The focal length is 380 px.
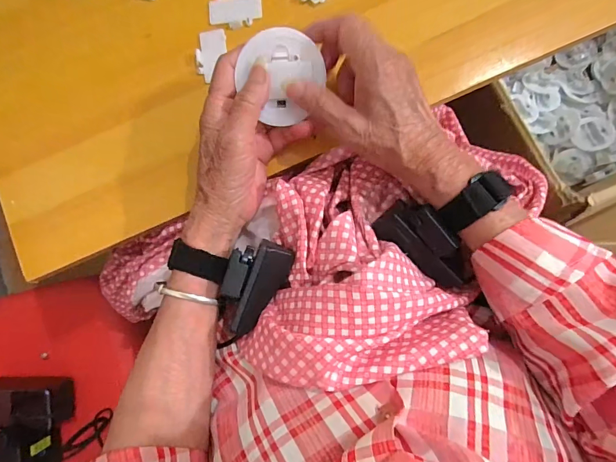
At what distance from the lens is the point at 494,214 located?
0.833 feet

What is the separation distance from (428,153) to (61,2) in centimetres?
37.1

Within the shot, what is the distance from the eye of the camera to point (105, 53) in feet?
1.139

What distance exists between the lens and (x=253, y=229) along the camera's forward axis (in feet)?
1.063

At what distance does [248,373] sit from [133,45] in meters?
0.307

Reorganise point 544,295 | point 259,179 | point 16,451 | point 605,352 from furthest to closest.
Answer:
point 16,451 > point 259,179 > point 544,295 > point 605,352

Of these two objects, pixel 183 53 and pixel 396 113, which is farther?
pixel 183 53

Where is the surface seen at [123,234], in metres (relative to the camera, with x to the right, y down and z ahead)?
(-0.167, 0.003, 0.337)

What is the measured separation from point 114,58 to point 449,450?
15.65 inches

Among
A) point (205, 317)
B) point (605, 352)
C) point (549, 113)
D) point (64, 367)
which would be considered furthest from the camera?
point (549, 113)

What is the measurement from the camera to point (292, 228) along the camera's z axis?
29.4 cm

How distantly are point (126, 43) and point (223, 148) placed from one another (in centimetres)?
17.7

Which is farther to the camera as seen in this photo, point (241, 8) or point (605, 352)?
point (241, 8)

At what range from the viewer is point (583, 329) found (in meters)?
0.227

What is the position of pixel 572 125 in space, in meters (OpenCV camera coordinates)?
(0.475, -0.190, 0.724)

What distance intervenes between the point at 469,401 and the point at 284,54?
25.9 cm

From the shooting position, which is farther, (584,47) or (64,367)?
(584,47)

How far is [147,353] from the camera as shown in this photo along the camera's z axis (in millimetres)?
262

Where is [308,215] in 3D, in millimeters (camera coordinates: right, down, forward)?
(-1, -12, 291)

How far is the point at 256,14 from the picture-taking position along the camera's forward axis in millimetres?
341

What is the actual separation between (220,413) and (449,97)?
31.5 cm

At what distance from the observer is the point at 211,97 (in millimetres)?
282

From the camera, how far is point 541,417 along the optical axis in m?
0.239
